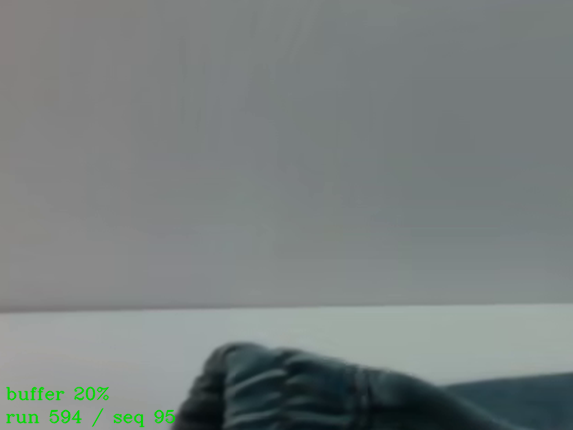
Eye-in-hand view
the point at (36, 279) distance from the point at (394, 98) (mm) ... 167
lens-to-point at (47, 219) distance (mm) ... 336
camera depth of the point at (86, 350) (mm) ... 344
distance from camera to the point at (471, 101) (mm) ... 344
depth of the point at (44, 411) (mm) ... 314
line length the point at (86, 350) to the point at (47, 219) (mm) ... 57
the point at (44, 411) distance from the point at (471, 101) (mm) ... 207
